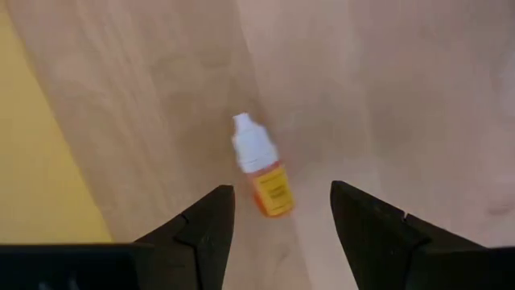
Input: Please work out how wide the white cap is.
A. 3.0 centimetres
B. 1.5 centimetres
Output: B. 1.5 centimetres
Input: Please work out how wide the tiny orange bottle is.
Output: 1.6 centimetres
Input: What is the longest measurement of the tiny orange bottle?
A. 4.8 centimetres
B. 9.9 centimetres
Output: A. 4.8 centimetres
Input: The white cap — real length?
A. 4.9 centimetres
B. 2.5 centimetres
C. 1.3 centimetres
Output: B. 2.5 centimetres
